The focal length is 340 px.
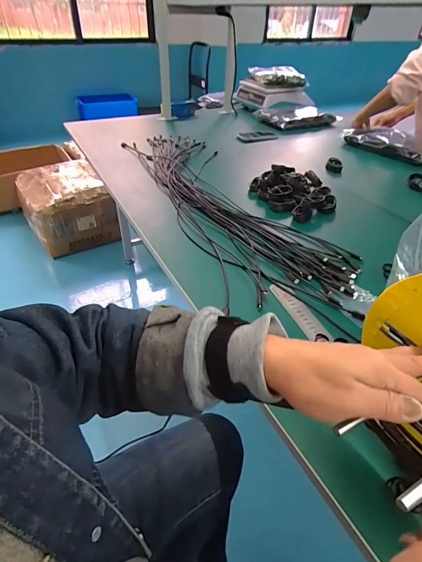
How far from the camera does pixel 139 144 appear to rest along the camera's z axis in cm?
133.5

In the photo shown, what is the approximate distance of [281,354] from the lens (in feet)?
0.788

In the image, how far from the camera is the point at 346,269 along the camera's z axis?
664 mm

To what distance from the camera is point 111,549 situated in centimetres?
23.7

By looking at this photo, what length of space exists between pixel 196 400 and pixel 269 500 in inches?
39.24

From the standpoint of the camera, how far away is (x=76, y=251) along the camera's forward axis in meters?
2.130

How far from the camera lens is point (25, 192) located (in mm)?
2145

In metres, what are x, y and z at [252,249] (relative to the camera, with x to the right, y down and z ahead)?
(0.089, -0.068, 0.724)

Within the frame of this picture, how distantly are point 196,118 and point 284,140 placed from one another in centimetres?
54.4

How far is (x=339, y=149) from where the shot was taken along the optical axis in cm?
135.9

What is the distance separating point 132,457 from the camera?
0.523 metres

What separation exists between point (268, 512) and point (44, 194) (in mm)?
1929

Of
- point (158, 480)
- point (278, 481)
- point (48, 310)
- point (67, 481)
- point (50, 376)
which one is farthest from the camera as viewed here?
point (278, 481)

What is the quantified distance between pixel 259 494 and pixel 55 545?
1.063 m

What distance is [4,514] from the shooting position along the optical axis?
0.557 ft

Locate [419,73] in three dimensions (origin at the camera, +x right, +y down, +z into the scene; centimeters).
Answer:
(67.3, -67.3, 108.9)

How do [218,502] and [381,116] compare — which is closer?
[218,502]

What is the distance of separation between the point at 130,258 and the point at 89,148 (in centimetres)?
92.3

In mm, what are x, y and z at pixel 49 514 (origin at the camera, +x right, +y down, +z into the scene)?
(-91, 132, 190)

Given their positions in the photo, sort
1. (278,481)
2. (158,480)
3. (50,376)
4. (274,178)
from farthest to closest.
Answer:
(278,481) > (274,178) > (158,480) > (50,376)

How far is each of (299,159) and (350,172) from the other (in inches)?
8.22

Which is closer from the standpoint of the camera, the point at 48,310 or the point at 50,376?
the point at 50,376

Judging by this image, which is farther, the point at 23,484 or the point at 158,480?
the point at 158,480
